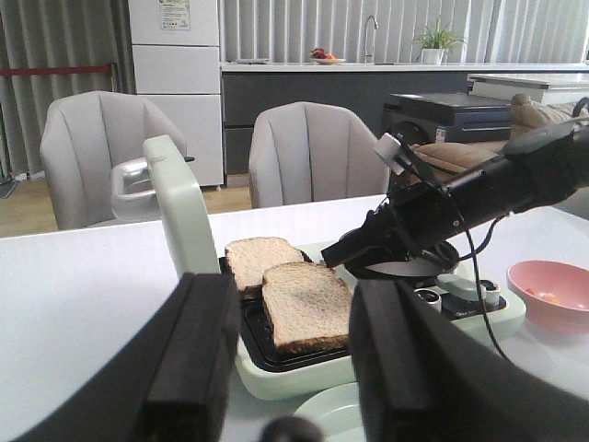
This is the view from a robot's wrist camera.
depth at the spot at pixel (x=73, y=384):
0.481 m
depth at the spot at pixel (x=104, y=247):
0.795 m
depth at the spot at pixel (x=339, y=207):
1.011 m
depth at the spot at pixel (x=92, y=190):
1.628 m
depth at the spot at pixel (x=150, y=55):
3.051 m
depth at the spot at pixel (x=109, y=344):
0.543 m
distance camera to the spot at pixel (x=121, y=415):
0.063 m
